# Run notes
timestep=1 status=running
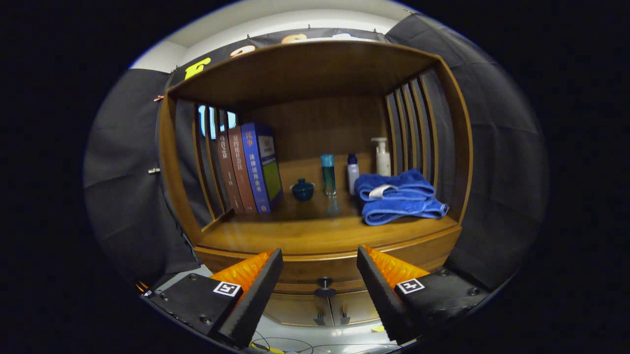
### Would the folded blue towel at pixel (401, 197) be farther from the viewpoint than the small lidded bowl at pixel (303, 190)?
No.

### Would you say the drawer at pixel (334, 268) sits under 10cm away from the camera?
No.

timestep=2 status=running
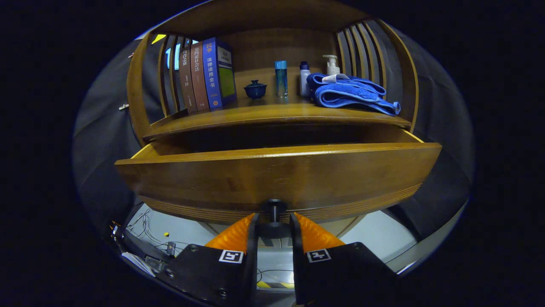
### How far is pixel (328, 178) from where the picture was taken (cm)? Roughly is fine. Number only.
12

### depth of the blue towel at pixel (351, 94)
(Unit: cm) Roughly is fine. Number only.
19

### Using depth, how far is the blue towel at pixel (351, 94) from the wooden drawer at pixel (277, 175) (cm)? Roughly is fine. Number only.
21

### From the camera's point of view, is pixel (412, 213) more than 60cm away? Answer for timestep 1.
No.

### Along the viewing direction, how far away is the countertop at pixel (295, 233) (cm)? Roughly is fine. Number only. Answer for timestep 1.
30

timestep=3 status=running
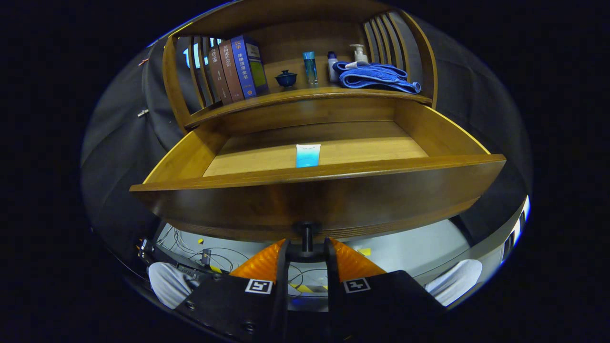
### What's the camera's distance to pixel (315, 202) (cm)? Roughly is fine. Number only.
11

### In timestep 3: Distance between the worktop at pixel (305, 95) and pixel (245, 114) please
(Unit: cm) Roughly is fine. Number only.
21

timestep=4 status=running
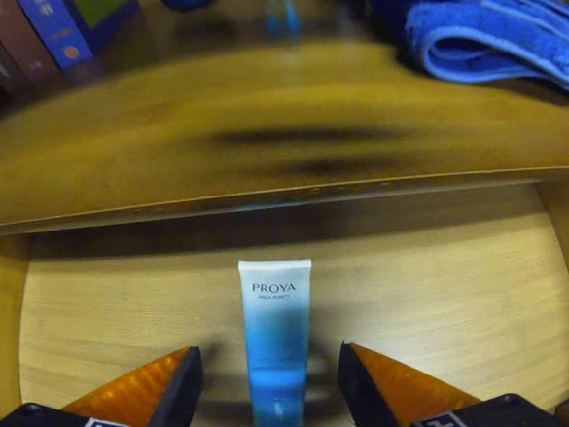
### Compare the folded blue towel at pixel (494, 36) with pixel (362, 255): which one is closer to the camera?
folded blue towel at pixel (494, 36)

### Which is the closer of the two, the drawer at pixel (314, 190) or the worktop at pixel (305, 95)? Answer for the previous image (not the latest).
drawer

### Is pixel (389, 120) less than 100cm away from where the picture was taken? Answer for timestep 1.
Yes.

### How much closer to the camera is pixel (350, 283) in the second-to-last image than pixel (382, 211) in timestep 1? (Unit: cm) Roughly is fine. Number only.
21

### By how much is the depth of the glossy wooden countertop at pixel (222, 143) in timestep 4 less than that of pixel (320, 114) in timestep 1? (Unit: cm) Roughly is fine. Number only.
37

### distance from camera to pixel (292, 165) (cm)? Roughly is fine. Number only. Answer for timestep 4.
12

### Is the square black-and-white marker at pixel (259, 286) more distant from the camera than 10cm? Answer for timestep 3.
No.

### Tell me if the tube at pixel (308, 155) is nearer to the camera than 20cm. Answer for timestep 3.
No.

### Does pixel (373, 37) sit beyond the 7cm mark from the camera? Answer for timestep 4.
Yes.

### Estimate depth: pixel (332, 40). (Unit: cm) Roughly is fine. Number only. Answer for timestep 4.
17

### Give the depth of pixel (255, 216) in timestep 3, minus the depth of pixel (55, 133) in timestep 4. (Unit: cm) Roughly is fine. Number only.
-2

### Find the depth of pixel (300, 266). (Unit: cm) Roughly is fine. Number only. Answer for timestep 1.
22

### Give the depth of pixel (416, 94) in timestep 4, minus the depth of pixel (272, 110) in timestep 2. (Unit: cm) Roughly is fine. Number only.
-9

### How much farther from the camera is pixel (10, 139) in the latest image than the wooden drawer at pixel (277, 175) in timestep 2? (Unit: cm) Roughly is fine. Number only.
4

